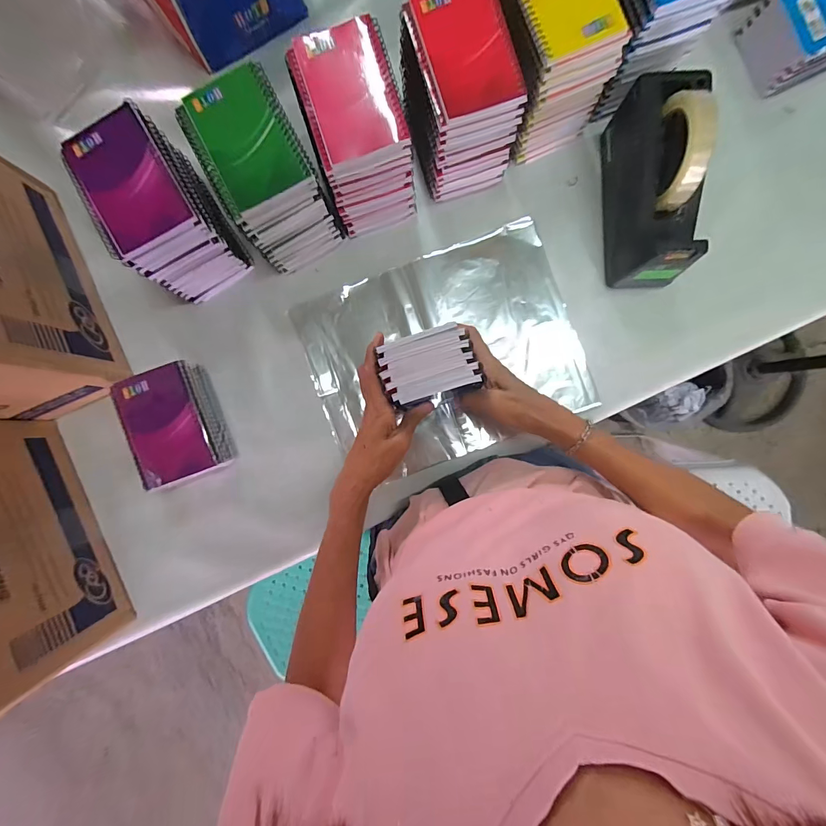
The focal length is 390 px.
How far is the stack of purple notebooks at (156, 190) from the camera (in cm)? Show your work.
Edge pixels: (95, 122), (209, 299)
True size: about 23.7 cm
Size in the image = sqrt((209 - 95)^2 + (299 - 122)^2) = 211 px
Distance = focal length * true size / size in the image = 390 * 23.7 / 211 = 43.8 cm
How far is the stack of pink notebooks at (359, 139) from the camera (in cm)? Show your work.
Edge pixels: (328, 27), (390, 224)
True size: about 23.2 cm
Size in the image = sqrt((390 - 328)^2 + (224 - 27)^2) = 207 px
Distance = focal length * true size / size in the image = 390 * 23.2 / 207 = 43.7 cm
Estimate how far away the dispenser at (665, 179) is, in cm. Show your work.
Edge pixels: (658, 72), (658, 287)
True size: about 24.1 cm
Size in the image = 287 - 72 = 215 px
Distance = focal length * true size / size in the image = 390 * 24.1 / 215 = 43.7 cm
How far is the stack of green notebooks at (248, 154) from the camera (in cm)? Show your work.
Edge pixels: (212, 79), (307, 265)
True size: about 23.5 cm
Size in the image = sqrt((307 - 212)^2 + (265 - 79)^2) = 209 px
Distance = focal length * true size / size in the image = 390 * 23.5 / 209 = 43.9 cm
